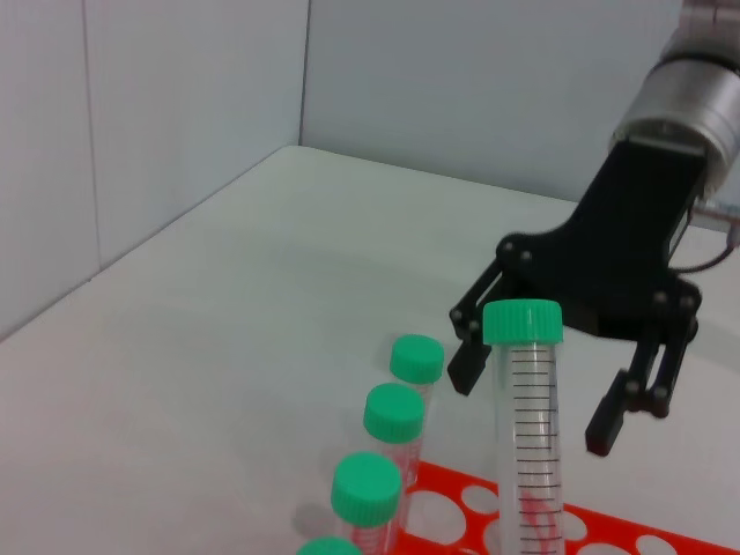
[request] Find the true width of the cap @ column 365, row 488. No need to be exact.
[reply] 2 cm
